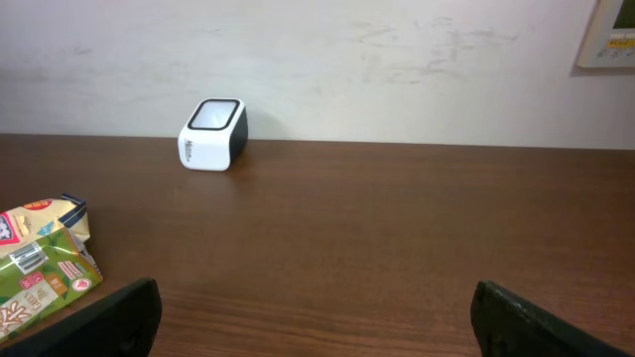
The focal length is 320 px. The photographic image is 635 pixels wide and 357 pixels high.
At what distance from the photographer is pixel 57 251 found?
297mm

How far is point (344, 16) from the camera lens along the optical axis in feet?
1.738

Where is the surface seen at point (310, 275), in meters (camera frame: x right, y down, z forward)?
(-0.005, 0.101, 0.333)

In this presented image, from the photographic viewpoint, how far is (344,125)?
62.4 centimetres

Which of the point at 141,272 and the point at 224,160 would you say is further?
the point at 224,160

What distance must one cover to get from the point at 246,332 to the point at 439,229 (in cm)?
25.2

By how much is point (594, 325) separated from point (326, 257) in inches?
9.62

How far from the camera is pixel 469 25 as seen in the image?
509 mm

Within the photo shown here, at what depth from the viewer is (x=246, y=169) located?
55.0 cm

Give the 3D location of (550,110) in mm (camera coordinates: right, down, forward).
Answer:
(411, -116, 556)

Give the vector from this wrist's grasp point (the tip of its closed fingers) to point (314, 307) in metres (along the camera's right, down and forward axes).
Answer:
(0.000, 0.087, 0.203)

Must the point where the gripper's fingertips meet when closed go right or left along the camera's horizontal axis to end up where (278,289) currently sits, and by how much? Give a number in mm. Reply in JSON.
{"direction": "left", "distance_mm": 36}

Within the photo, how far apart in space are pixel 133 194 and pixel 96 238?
10.1 centimetres

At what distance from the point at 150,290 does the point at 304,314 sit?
226 mm

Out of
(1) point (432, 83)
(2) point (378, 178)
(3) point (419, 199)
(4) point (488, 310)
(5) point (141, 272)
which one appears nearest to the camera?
(4) point (488, 310)

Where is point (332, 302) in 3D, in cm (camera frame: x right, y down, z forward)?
(1.7, 11.8, 30.2)

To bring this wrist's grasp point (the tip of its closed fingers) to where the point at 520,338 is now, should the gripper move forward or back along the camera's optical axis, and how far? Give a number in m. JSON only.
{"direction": "back", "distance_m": 0.022}

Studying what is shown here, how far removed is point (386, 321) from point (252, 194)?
26.7 cm

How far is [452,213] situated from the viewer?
42.3 centimetres

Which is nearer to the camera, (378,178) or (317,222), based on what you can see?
(317,222)

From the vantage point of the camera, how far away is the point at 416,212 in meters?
0.427

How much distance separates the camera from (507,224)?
39.9cm

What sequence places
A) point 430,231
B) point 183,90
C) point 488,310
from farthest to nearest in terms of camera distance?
point 183,90
point 430,231
point 488,310

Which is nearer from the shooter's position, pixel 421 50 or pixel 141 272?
pixel 141 272

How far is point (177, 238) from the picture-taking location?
0.392 meters

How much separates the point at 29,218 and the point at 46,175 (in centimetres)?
24.9

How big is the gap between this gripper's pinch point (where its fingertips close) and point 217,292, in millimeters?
254
